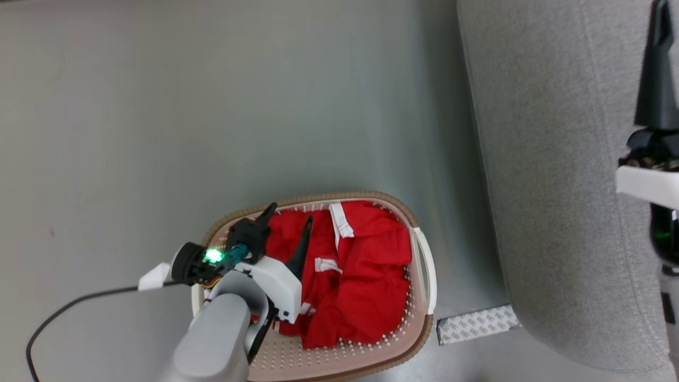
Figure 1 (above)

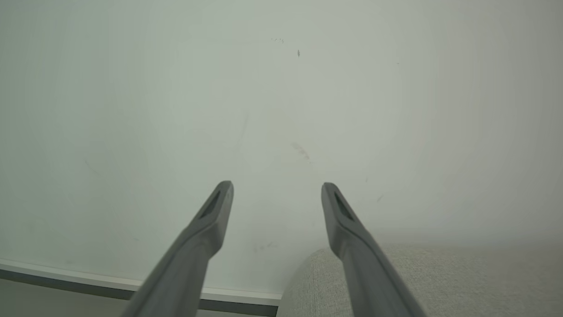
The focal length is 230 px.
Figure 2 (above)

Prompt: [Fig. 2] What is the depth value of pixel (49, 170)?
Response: ~438 millimetres

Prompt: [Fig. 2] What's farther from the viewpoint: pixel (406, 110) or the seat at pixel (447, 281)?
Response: pixel (406, 110)

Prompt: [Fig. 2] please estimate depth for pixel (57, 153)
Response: ~426 millimetres

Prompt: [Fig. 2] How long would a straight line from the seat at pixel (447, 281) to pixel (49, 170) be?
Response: ~703 millimetres

